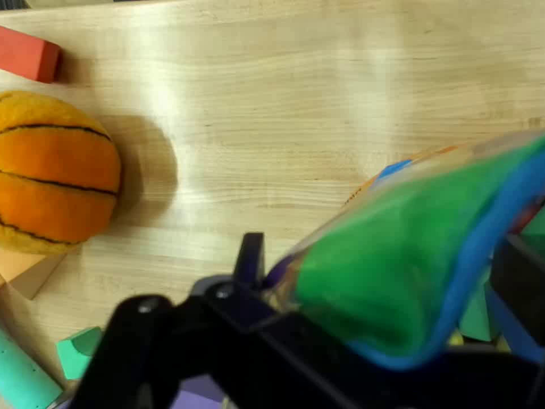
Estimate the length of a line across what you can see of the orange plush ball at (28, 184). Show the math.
True span ≈ 12.2 cm
Endpoints: (16, 250), (46, 95)
Span in pixels = √((46 - 16)² + (250 - 95)²) = 158 px
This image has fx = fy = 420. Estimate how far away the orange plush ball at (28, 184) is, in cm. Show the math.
Distance = focal length · true span / span in pixels = 420 · 12.2 / 158 = 32.4 cm
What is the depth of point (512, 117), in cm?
29.2
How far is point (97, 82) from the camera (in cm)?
37.4
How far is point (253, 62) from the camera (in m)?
0.335
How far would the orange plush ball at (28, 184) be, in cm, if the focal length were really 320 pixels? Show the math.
Distance = focal length · true span / span in pixels = 320 · 12.2 / 158 = 24.7 cm
